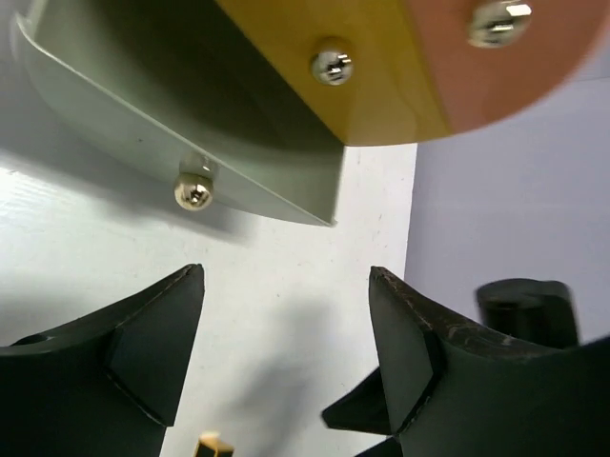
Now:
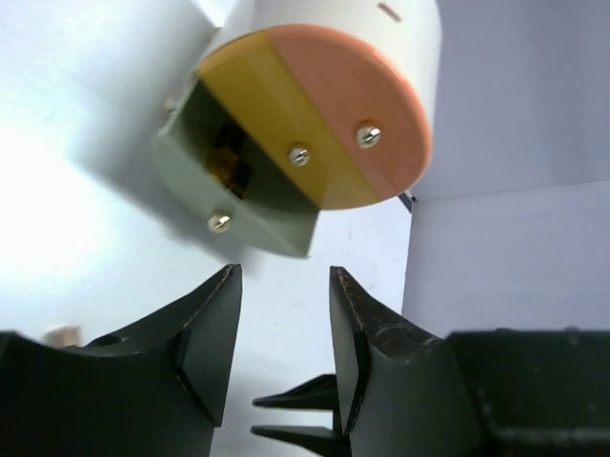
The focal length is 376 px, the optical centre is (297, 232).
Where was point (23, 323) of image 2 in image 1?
out of view
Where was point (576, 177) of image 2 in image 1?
out of view
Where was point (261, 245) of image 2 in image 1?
[262, 213]
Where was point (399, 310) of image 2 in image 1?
[406, 236]
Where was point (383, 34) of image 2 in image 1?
out of view
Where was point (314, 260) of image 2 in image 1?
hidden
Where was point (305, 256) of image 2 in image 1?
[329, 223]
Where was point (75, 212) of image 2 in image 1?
out of view
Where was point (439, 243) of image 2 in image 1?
[451, 153]
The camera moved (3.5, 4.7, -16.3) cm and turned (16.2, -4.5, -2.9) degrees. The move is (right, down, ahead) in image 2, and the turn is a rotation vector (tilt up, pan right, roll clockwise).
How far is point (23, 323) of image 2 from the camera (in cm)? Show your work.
Same point in image 1: out of view, so can't triangulate
Estimated depth: about 29.0 cm
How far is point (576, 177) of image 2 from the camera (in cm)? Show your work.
Same point in image 1: out of view, so can't triangulate
Estimated depth: about 80.6 cm
